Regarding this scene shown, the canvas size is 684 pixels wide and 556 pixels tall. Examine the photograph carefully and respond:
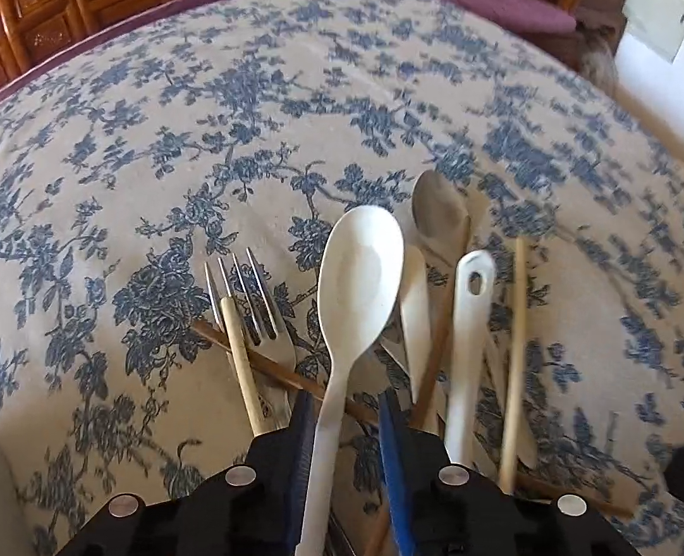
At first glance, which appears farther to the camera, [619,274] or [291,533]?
[619,274]

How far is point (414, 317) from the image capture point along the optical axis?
0.15 meters

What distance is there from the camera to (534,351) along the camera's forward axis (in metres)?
0.15

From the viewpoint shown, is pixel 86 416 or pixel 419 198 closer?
pixel 86 416

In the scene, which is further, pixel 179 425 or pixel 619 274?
pixel 619 274

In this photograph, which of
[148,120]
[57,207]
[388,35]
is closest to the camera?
[57,207]

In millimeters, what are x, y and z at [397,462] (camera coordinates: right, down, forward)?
(13, 43, 83)

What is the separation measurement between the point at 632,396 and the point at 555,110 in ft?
0.78

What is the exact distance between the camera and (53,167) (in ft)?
0.76

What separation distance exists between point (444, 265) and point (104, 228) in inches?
7.40

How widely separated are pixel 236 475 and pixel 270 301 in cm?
10.0

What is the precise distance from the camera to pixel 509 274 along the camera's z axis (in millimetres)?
177

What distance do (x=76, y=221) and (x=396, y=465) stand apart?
22.6 centimetres

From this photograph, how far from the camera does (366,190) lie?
20.6cm

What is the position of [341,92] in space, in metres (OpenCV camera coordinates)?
(-0.001, -0.138, 0.264)

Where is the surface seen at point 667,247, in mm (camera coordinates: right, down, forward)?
(217, -25, 192)

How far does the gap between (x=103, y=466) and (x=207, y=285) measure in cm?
9.5

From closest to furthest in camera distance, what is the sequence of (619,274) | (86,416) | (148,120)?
(86,416) → (619,274) → (148,120)

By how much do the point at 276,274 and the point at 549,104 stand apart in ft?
0.89

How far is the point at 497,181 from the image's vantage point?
0.21 metres

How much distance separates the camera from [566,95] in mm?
289

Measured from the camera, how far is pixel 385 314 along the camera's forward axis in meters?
0.15

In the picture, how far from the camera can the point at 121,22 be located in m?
0.75
